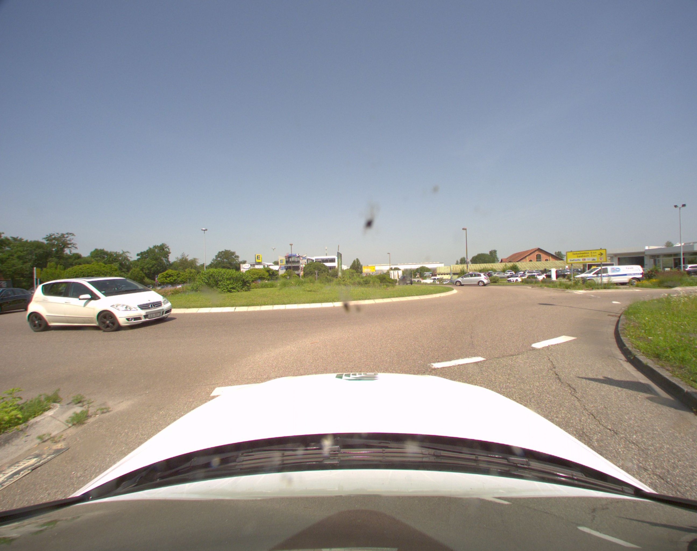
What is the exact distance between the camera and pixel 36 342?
669 cm

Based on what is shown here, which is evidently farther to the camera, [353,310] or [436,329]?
[353,310]

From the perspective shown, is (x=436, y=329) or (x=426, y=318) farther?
(x=426, y=318)

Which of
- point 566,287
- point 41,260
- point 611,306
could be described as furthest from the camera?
point 41,260

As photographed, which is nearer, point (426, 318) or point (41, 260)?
point (426, 318)

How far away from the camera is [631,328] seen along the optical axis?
6.02 m

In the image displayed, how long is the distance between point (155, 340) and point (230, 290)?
12.4m

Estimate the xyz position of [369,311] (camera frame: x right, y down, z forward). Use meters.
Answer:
(0.61, 1.37, 9.68)

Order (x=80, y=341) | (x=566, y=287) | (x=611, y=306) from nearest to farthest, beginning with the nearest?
1. (x=80, y=341)
2. (x=611, y=306)
3. (x=566, y=287)

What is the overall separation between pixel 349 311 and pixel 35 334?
931 cm

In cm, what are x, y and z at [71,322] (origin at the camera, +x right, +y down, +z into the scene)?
(-837, 142, 774)

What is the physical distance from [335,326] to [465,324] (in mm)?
3620

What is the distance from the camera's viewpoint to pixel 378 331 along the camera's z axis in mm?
6580

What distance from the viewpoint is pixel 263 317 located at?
28.9ft

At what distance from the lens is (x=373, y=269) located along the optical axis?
49008mm

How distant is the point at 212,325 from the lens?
7690mm

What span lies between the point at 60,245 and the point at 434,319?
97320mm

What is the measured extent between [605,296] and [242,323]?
61.5 feet

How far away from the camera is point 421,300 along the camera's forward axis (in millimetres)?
12909

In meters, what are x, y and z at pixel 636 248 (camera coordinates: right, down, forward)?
(58.94, -5.21, 54.32)

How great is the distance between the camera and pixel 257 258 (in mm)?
67534

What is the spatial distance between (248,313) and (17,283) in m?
88.9

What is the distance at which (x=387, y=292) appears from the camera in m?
15.3
